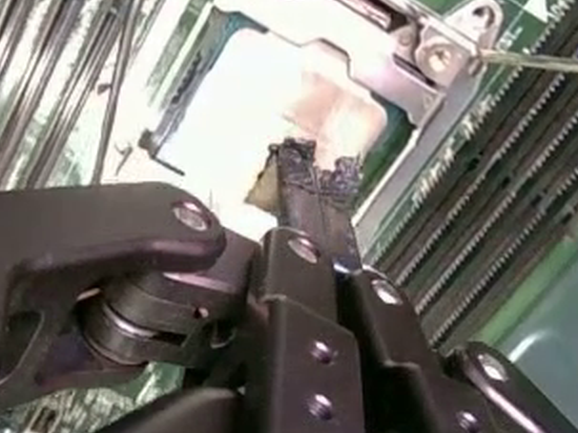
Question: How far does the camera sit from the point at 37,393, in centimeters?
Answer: approx. 10 cm

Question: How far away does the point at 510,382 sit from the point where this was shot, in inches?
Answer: approx. 5 in

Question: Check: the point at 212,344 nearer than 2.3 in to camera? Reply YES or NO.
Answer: NO

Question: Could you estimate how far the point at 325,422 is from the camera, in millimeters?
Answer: approx. 80 mm

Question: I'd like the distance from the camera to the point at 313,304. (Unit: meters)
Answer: approx. 0.11 m

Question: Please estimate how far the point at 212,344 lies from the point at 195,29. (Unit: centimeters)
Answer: approx. 9 cm

